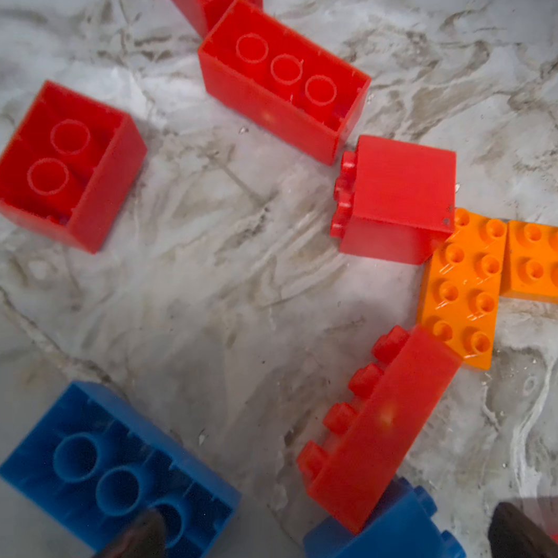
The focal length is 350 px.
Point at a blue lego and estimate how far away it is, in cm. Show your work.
Location: (96, 464)
Edges: (40, 420), (205, 553)
Span in the image = sqrt((205 - 40)**2 + (553 - 420)**2) = 212 px
Physical span ~ 6.3 cm
Distance = focal length * physical span / span in the image = 350 * 6.3 / 212 = 10.4 cm
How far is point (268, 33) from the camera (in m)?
0.146
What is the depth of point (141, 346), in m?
0.137
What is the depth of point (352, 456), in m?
0.110
